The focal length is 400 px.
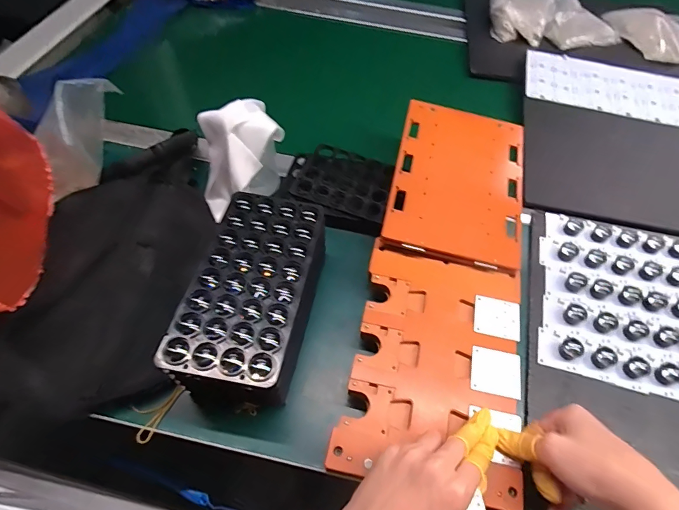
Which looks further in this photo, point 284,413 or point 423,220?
point 423,220

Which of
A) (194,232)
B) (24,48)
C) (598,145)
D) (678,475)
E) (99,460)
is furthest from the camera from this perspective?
(24,48)

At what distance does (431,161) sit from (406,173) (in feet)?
0.139

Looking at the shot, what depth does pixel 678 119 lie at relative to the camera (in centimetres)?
62.9

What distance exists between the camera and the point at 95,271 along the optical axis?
0.448 meters

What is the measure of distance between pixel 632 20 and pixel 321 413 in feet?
3.111

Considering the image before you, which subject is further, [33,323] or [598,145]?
[598,145]

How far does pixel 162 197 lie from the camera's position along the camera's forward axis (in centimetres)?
49.2

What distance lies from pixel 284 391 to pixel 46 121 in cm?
35.9

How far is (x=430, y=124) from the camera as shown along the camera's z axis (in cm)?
53.5

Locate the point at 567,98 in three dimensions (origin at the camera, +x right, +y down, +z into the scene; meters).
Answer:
(0.382, -0.260, 0.652)

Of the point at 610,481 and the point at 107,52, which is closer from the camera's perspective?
the point at 610,481

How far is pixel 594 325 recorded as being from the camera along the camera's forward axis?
17.13 inches

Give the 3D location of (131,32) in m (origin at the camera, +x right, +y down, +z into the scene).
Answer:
(-0.386, -0.413, 0.779)

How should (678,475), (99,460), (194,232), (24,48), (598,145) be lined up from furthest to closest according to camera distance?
(24,48)
(598,145)
(99,460)
(194,232)
(678,475)

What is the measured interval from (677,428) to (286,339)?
0.403m

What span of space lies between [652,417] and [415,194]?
0.341 m

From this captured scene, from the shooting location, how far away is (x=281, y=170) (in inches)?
21.53

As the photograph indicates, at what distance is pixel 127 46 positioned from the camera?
76.2 centimetres

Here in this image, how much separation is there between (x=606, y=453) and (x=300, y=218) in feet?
1.088

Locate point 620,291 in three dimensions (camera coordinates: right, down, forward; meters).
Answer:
(0.332, 0.044, 0.452)

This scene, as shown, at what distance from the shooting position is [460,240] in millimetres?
449

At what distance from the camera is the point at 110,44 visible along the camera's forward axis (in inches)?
29.87
